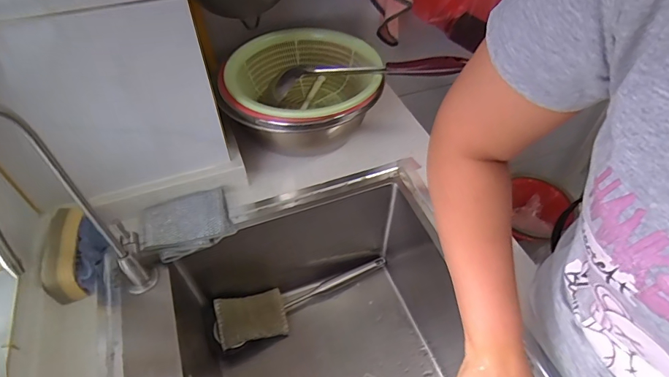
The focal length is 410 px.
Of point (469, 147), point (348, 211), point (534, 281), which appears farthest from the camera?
point (348, 211)

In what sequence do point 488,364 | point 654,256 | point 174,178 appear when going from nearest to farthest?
1. point 654,256
2. point 488,364
3. point 174,178

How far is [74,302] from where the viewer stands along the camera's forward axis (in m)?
0.509

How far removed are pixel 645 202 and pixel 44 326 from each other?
571 millimetres

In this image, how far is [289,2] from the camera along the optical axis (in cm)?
69.9

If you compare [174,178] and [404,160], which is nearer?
[174,178]

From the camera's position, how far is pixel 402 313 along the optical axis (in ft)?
2.358

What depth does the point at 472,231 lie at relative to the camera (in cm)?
39.4

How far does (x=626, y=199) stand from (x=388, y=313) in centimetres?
54.5

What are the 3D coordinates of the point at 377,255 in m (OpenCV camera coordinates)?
(0.083, 0.127, 0.778)

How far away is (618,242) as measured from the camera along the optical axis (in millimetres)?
231

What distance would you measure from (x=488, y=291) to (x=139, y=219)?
1.586 ft

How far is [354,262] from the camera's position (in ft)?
2.529

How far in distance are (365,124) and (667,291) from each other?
53.0cm

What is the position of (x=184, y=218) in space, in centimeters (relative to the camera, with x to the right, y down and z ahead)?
(-21.1, 4.3, 57.3)

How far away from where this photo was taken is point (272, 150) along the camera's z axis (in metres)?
0.664

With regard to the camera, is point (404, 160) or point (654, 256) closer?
point (654, 256)

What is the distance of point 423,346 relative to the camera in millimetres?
678

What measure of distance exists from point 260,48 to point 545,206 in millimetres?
1151

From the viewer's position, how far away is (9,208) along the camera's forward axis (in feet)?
1.702

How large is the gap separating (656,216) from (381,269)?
0.577m

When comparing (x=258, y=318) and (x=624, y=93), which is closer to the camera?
(x=624, y=93)

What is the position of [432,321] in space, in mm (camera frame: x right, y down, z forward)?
(186, 251, 775)
